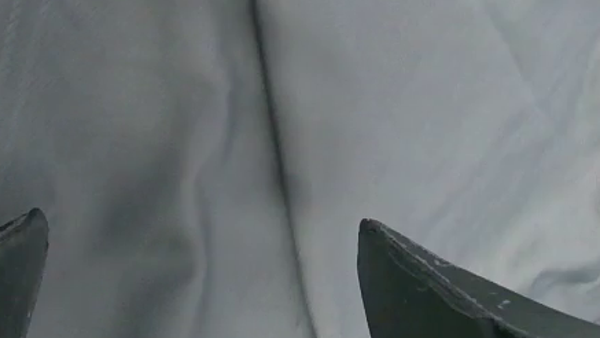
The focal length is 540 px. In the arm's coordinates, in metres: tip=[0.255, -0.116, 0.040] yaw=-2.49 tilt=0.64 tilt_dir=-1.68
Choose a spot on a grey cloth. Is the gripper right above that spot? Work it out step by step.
Grey cloth: at (445, 77)
Where the gripper would land: (162, 184)
Error right in the picture: about 0.115 m
Error up in the picture: about 0.023 m
Picture right, in the arm's axes = (cos(yaw), sin(yaw)) = (cos(-2.49), sin(-2.49)) = (-0.795, -0.606)
Picture up, in the arm's axes = (-sin(yaw), cos(yaw)) = (0.606, -0.795)
Move = error right * picture right + error up * picture up = 0.115 * (-0.795, -0.606) + 0.023 * (0.606, -0.795) = (-0.077, -0.088) m
New position = tip + move = (0.255, -0.116) + (-0.077, -0.088) = (0.178, -0.204) m
Length of the move = sqrt((-0.077)^2 + (-0.088)^2) = 0.117 m
Lined up (within 0.02 m)? 0.117 >= 0.02, so no
